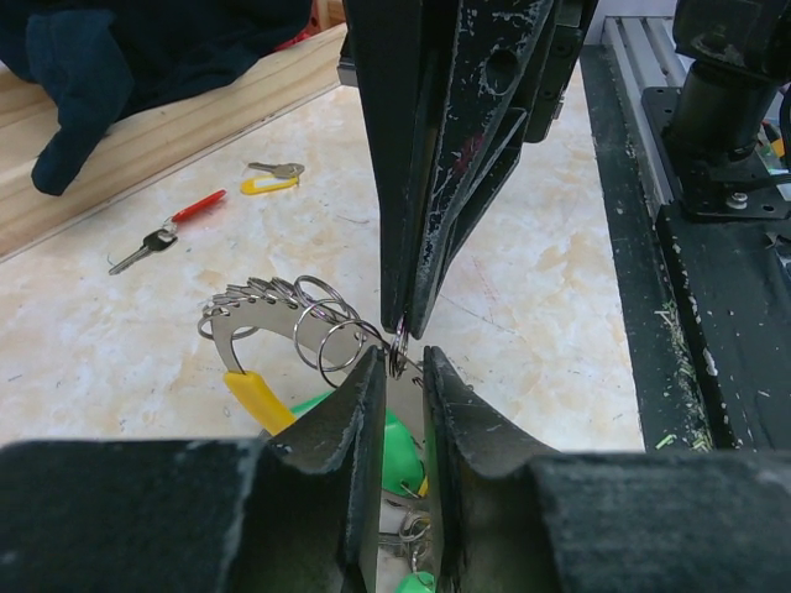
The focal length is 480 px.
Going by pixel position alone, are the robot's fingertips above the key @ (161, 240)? No.
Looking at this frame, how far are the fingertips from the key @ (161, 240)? 29.0 cm.
